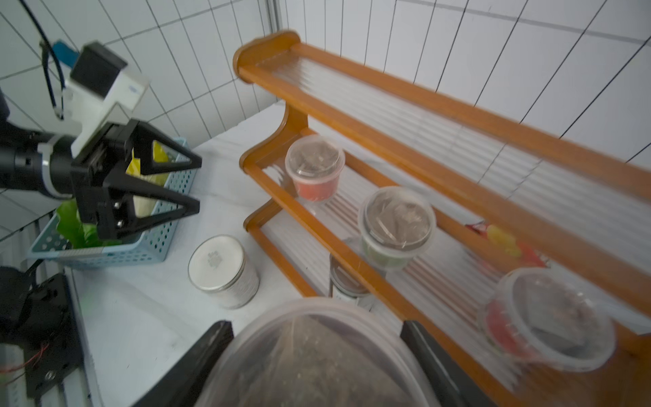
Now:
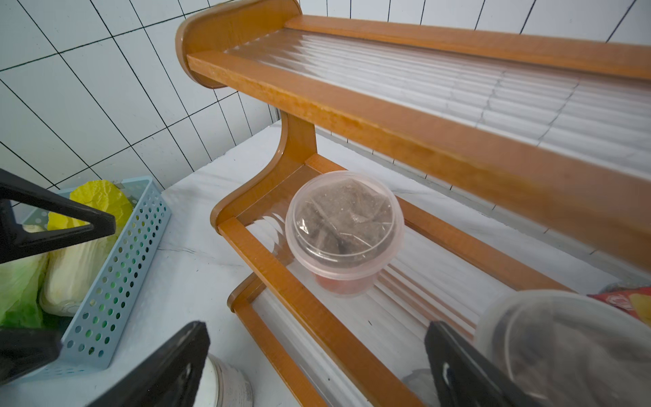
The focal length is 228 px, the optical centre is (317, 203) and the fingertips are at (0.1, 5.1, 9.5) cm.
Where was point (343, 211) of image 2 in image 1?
[315, 154]
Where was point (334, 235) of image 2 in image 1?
[309, 165]
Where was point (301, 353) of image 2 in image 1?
[291, 257]
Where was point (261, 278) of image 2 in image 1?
[270, 195]
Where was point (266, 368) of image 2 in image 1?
[268, 264]
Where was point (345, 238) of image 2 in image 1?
[314, 166]
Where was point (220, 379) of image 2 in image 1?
[244, 254]
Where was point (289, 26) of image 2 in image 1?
[293, 50]
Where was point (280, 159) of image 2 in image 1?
[284, 128]
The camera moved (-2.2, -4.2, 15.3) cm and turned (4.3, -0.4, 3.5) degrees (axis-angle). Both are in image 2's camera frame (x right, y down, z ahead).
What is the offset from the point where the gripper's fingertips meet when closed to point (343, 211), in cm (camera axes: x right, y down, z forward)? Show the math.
Match in image 1: (315, 154)
Lens distortion: small, but non-square pixels can throw off triangulation
Depth by eye ≈ 15.2 cm
Right of the camera = (x - centre x) · depth / focal length = (343 - 317) · 15.2 / 228 = 1.7 cm
Down from the camera = (y - centre y) · depth / focal length = (211 - 203) · 15.2 / 228 = 0.5 cm
From the fingertips = (right, down, depth) - fingertips = (1.7, 0.5, 15.2) - (0.1, 5.1, 9.5) = (1.6, -4.6, 5.7) cm
Between the fingers? no
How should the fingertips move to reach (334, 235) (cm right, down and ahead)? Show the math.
Match in image 1: (309, 165)
Lens distortion: small, but non-square pixels can throw off triangulation
Depth by eye ≈ 14.4 cm
Right of the camera = (x - centre x) · depth / focal length = (334 - 317) · 14.4 / 228 = 1.1 cm
Down from the camera = (y - centre y) · depth / focal length = (235 - 203) · 14.4 / 228 = 2.0 cm
From the fingertips = (right, down, depth) - fingertips = (1.1, 2.0, 14.4) - (0.1, 5.1, 9.5) = (1.0, -3.1, 4.9) cm
Between the fingers? no
